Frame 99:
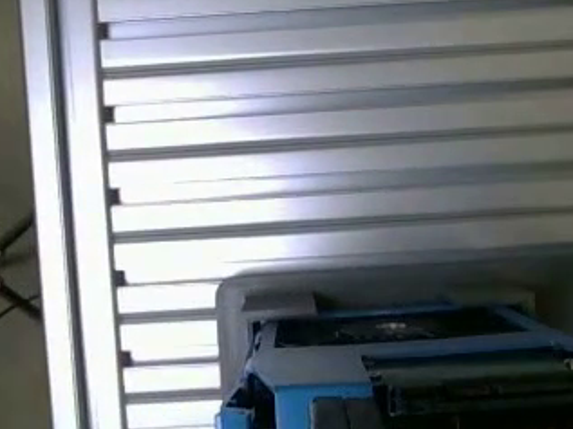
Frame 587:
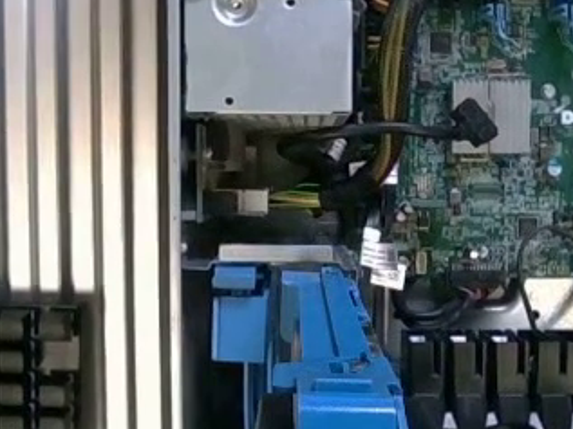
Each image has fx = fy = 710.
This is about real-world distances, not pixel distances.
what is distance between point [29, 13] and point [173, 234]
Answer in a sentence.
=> The distance from point [29, 13] to point [173, 234] is 0.25 meters.
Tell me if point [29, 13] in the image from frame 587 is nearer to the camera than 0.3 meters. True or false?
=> False.
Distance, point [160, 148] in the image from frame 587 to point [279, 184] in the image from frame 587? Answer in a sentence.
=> The straight-line distance between point [160, 148] in the image from frame 587 and point [279, 184] in the image from frame 587 is 0.08 meters.
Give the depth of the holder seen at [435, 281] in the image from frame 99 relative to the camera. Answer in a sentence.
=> As far as I can tell, the holder seen at [435, 281] in the image from frame 99 is 0.35 meters from the camera.
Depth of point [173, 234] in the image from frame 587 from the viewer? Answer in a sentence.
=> Seen from the camera, point [173, 234] in the image from frame 587 lies at a depth of 0.27 meters.
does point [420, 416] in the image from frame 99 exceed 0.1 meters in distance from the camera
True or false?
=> True.
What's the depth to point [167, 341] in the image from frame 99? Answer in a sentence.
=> From where the picture was taken, point [167, 341] in the image from frame 99 is about 0.35 meters away.
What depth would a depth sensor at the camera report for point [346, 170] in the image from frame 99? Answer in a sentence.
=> The photo places point [346, 170] in the image from frame 99 at a depth of 0.34 meters.
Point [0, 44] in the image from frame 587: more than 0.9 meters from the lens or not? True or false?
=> False.
